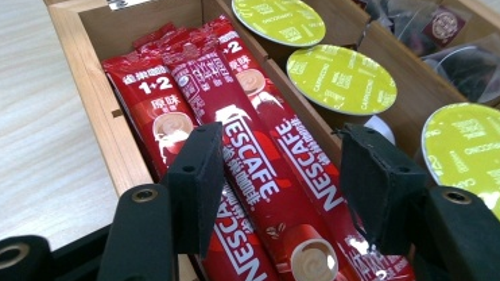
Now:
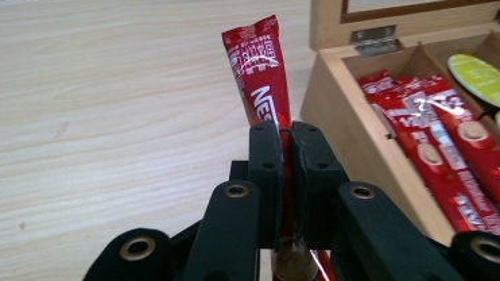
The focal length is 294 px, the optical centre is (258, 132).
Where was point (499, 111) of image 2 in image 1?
[294, 52]
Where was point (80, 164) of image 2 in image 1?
out of view
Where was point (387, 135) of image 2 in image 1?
[113, 112]
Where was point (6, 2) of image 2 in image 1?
out of view
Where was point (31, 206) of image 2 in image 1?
out of view
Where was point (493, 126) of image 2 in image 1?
[277, 71]
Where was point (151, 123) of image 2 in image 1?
out of view
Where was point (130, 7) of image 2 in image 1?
out of view
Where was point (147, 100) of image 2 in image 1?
out of view
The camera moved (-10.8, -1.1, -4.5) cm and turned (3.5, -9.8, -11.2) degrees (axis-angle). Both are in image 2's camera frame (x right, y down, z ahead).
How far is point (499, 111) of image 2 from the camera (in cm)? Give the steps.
Match in image 1: (294, 52)
Lens distortion: small
Without the rotation = (294, 52) rotated by (-3.5, 9.8, 11.2) degrees = (359, 82)
Disparity in x = 359 - 499 = -140 px
Pixels from centre = 359 - 258 = 101 px
Depth = (focal length · move right - pixels from centre · move ahead) / disparity = (294 · (-10.8) - 101 · (-4.5)) / (-140) = (-3175.2 - (-454.5)) / (-140) = -2720.7 / (-140) = 19.4 cm
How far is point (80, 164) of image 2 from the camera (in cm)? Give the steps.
Match in image 1: out of view, so can't triangulate
Estimated depth ≈ 22.8 cm
